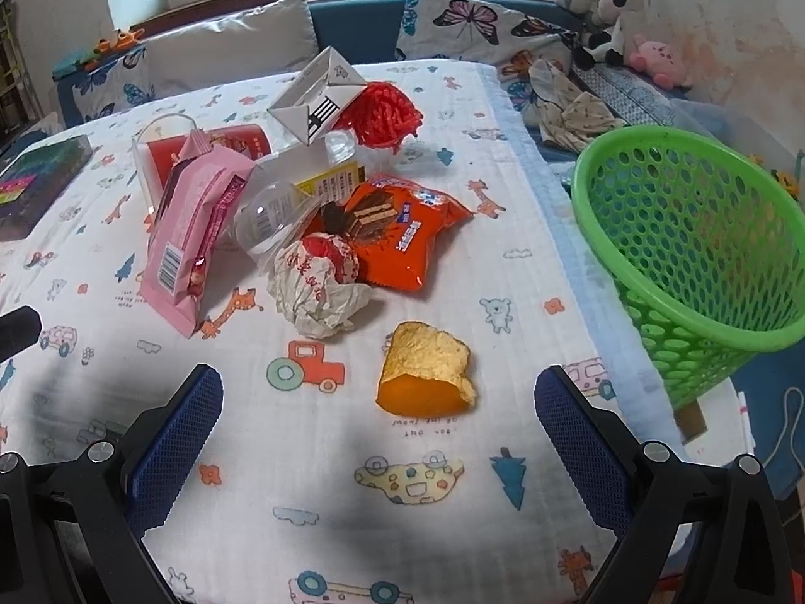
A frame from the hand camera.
Suppose the pink tissue pack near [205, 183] gets nudged to the right in the picture; would it end up more centred?

yes

Turn the image a quarter turn anticlockwise: which of the pink tissue pack or the paper wrapper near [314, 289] is then nearer the left-hand edge?

the pink tissue pack

To move the pink tissue pack farther from the frame's centre, would a left or right pan of the camera help?

right

